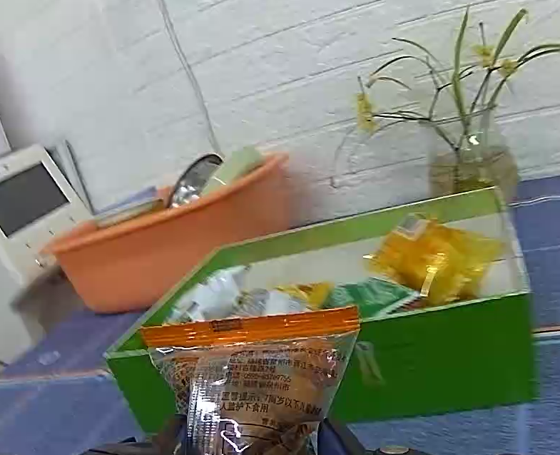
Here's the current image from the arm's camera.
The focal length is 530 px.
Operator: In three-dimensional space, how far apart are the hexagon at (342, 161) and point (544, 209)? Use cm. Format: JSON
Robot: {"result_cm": null}
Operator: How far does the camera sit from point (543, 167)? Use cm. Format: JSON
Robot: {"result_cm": 65.2}
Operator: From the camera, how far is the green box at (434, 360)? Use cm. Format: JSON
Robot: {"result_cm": 27.4}
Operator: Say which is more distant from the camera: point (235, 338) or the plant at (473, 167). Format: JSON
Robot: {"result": "plant at (473, 167)"}
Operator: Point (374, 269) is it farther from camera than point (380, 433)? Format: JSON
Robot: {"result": true}
